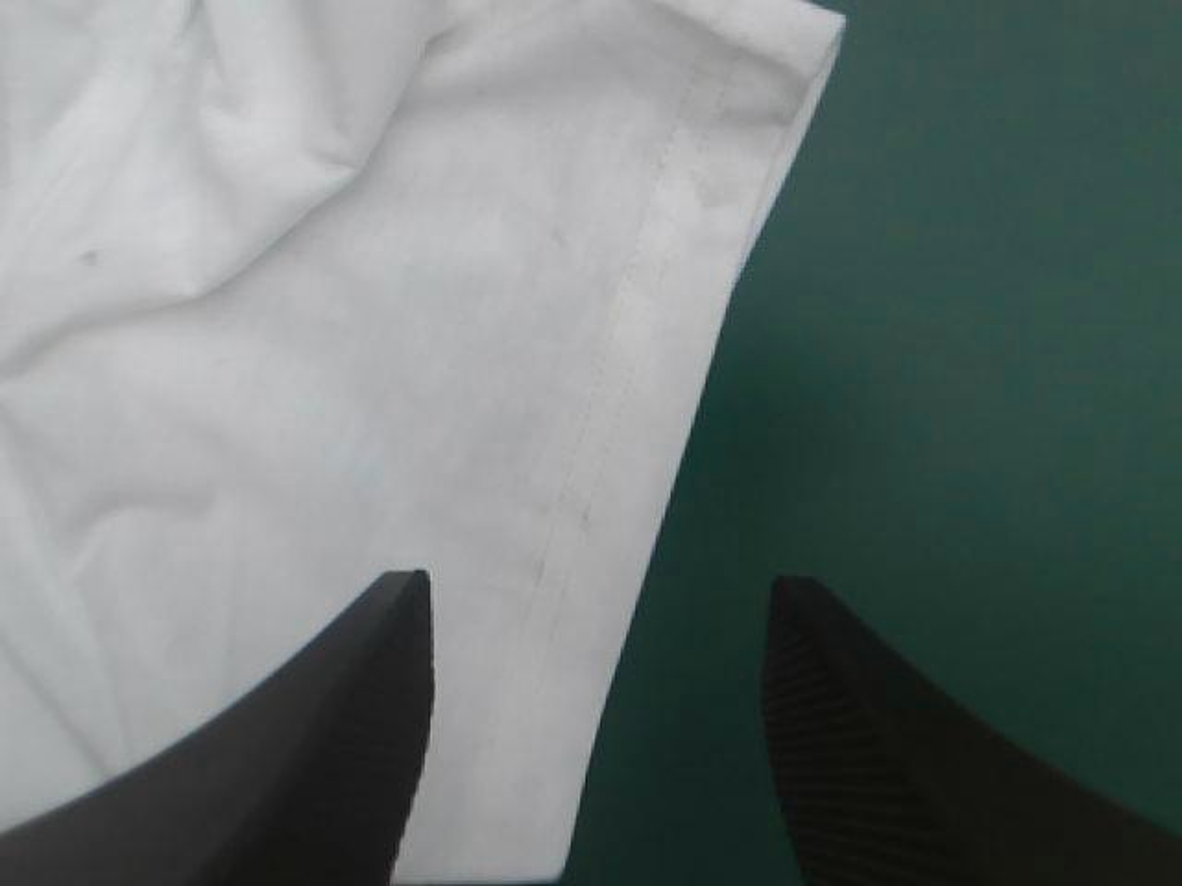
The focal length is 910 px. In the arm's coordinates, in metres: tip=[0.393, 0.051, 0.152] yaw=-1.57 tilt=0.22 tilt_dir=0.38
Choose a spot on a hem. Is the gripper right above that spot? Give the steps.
Hem: pixel (630, 368)
Going straight down, the gripper lands at: (622, 501)
Offset right in the image ≈ 0.001 m
Offset up in the image ≈ 0.028 m
Image right, in the arm's axes = (cos(yaw), sin(yaw)) = (cos(-1.57), sin(-1.57)) = (0.001, -1.000)
Image up, in the arm's axes = (-sin(yaw), cos(yaw)) = (1.000, 0.001)
Move = offset right × image right + offset up × image up = 0.001 × (0.001, -1.000) + 0.028 × (1.000, 0.001) = (0.028, -0.001) m
Target = tip + move = (0.393, 0.051) + (0.028, -0.001) = (0.421, 0.050) m
Length of the move = √(0.028² + (-0.001)²) = 0.028 m
Lined up (within 0.02 m)? 0.028 ≥ 0.02, so no
